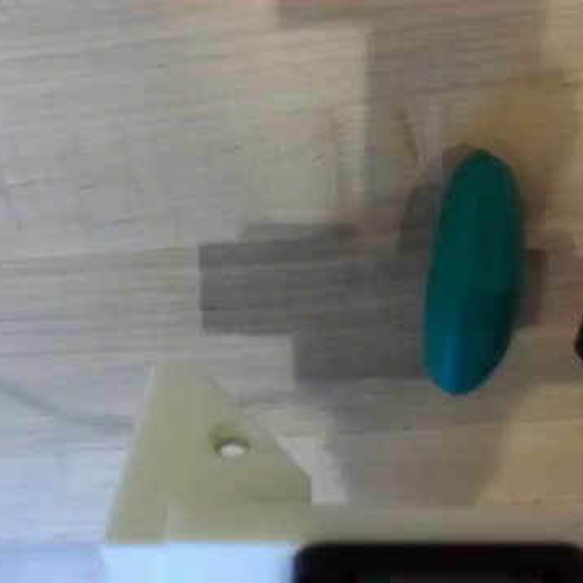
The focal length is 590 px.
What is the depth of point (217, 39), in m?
0.196
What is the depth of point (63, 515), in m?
0.276
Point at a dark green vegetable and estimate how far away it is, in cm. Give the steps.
Position in the image: (472, 266)
Edges: (463, 392), (489, 152)
Size in pixels = sqrt((489 - 463)**2 + (392 - 152)**2) = 241 px
Physical size ~ 8.4 cm
Depth = focal length * physical size / size in pixels = 590 * 8.4 / 241 = 20.6 cm
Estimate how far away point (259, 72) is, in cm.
20.1
